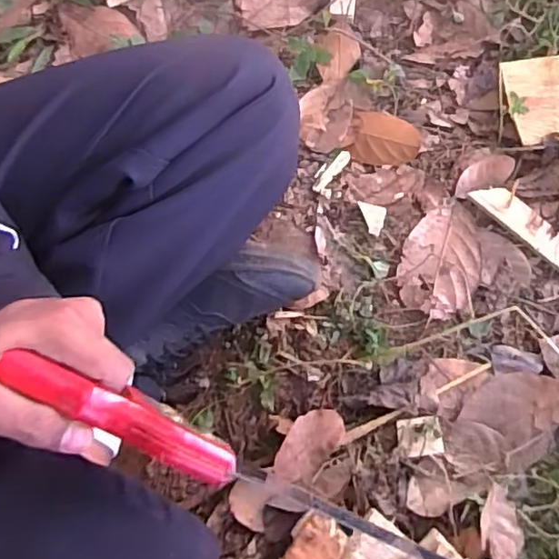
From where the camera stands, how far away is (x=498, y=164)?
0.616 meters

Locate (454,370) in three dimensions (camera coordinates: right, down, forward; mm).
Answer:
(169, 79, 558)

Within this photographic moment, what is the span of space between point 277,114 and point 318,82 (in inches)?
9.75

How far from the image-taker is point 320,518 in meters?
0.535

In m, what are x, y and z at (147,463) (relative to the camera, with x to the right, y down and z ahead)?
(-0.111, 0.155, 0.602)

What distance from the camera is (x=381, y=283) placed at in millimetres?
605

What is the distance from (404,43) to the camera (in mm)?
673

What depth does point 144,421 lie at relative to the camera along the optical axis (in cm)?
35.4

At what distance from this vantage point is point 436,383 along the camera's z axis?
55.6 cm

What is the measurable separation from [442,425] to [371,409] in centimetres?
6.6

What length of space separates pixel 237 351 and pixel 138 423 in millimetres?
262

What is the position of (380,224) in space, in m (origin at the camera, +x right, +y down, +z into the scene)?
(0.112, -0.063, 0.618)

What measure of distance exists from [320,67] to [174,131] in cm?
30.3

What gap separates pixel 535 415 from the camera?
52.6cm

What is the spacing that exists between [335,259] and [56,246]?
0.893 ft

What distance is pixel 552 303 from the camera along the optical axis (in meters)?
0.565

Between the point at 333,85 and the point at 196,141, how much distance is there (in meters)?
0.292

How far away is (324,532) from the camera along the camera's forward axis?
530mm
